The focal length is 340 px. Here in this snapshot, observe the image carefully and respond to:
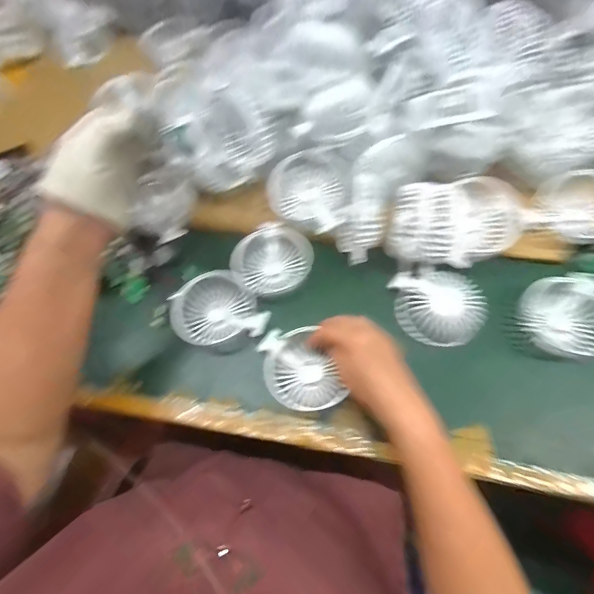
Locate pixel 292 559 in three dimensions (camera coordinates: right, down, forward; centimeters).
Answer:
(-0.4, 20.6, 26.9)

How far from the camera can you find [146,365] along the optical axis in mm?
412

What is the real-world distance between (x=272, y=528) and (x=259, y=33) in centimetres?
63.0

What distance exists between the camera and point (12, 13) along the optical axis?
0.589 meters

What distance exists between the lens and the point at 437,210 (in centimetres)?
36.0

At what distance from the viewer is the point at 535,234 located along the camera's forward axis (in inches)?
17.15

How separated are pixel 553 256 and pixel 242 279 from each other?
0.388 metres

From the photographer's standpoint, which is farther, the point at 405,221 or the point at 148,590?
the point at 405,221

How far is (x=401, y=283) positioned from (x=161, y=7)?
673 mm

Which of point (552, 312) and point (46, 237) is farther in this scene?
point (552, 312)

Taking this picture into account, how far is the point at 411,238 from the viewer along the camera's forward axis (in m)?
0.369

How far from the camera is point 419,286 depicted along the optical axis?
394 millimetres

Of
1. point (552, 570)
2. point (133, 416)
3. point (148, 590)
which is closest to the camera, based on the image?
point (148, 590)

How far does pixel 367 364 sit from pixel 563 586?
44.37 inches

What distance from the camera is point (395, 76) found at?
438 mm

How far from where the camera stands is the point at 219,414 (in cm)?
37.1

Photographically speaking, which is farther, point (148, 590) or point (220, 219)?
point (220, 219)

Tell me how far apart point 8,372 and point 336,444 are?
29.9 centimetres

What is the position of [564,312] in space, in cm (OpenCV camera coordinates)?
(31.2, 1.8, 39.8)

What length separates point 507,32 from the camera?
47.0 cm

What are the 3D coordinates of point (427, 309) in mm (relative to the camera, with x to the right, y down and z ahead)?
(144, 13, 379)

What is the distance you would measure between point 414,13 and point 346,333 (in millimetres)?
433

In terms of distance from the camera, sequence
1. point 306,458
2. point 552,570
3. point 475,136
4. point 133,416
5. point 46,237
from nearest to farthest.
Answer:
point 46,237 → point 133,416 → point 475,136 → point 306,458 → point 552,570
